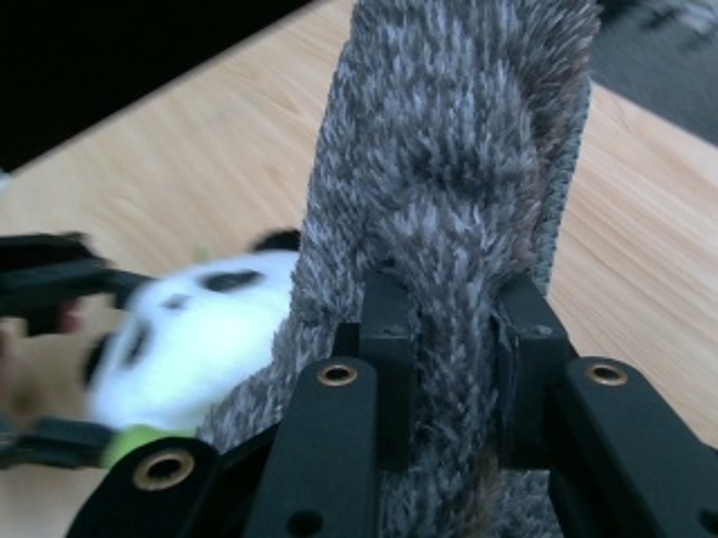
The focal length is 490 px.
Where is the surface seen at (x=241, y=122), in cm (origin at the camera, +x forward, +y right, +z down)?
(43.3, -10.1, -12.8)

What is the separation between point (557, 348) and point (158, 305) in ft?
0.637

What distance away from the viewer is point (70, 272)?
10.19 inches

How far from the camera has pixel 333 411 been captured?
0.063 m

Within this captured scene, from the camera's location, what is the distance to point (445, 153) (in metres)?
0.084

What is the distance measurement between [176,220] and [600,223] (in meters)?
0.310

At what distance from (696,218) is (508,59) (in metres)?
0.299

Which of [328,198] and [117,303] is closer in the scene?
[328,198]

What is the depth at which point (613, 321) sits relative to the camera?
0.279 metres

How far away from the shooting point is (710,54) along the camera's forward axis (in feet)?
4.184

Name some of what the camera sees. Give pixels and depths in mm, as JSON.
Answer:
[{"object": "grey fabric", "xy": [445, 169], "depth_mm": 84}]

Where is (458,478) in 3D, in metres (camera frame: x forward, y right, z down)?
(0.081, 0.017, 0.035)

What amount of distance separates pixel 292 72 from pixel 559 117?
40.8 cm

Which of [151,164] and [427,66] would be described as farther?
[151,164]

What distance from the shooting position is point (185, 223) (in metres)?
0.383

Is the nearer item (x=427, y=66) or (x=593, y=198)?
(x=427, y=66)

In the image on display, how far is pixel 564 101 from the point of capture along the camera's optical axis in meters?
0.091

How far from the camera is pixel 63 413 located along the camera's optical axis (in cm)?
31.8
